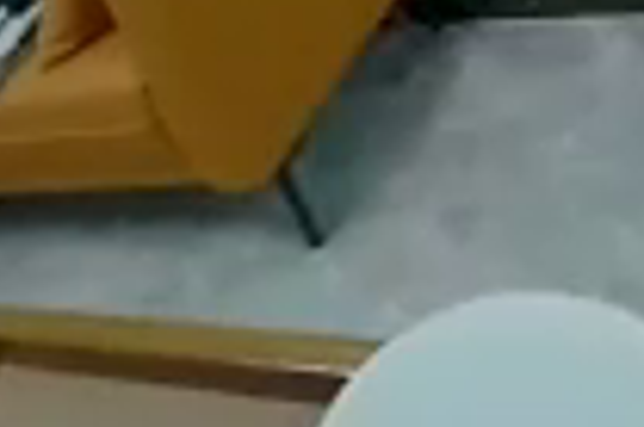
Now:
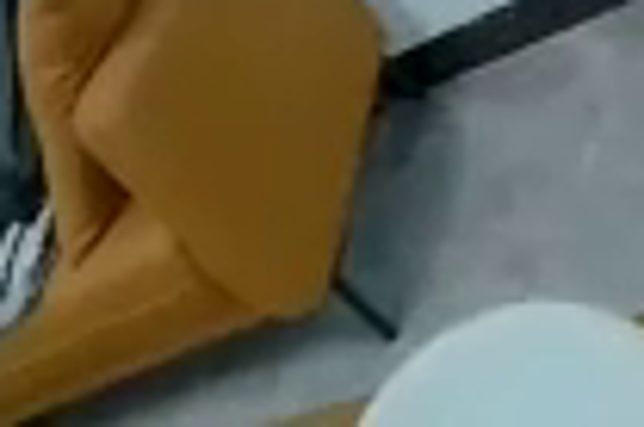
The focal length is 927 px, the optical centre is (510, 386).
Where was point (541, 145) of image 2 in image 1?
[526, 114]
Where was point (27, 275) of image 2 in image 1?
out of view
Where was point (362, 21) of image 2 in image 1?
out of view
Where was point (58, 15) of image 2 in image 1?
out of view
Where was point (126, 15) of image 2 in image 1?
out of view
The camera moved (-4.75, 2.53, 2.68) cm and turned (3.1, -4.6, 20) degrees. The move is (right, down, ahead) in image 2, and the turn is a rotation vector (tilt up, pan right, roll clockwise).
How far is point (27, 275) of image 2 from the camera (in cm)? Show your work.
In image 1: out of view, so can't triangulate
Depth ≈ 122.5 cm
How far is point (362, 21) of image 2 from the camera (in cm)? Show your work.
In image 1: out of view, so can't triangulate
Depth ≈ 154.6 cm
